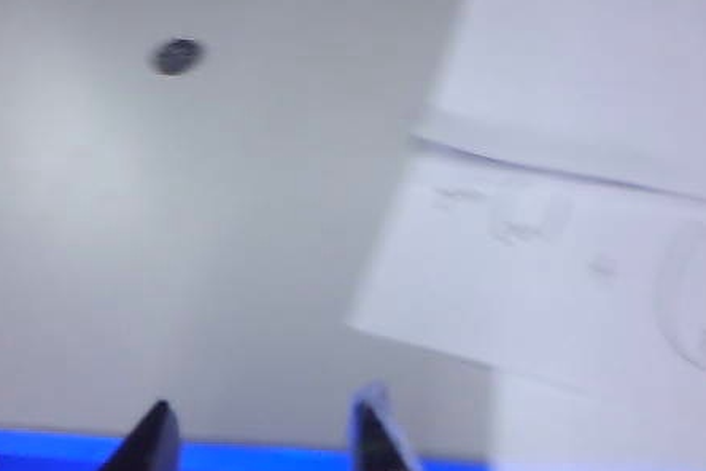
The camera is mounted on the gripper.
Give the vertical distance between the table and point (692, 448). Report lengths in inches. 0.0 inches
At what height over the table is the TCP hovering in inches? 3.4 inches
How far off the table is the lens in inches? 7.1 inches
